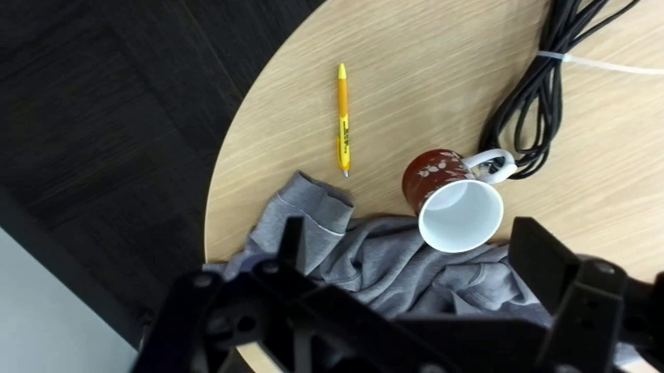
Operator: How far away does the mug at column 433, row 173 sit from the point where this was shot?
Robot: 43.5 centimeters.
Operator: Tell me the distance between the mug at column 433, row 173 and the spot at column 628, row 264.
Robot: 42.0 centimeters.
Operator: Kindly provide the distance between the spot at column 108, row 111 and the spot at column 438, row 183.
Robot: 104.3 centimeters.
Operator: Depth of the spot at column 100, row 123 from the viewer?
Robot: 110.8 centimeters.
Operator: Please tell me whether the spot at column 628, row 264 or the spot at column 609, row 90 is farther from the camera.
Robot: The spot at column 628, row 264.
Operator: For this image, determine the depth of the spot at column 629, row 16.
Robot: 43.5 centimeters.
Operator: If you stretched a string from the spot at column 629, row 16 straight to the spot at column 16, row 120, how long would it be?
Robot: 141.0 centimeters.
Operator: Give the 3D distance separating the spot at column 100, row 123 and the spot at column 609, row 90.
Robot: 120.4 centimeters.
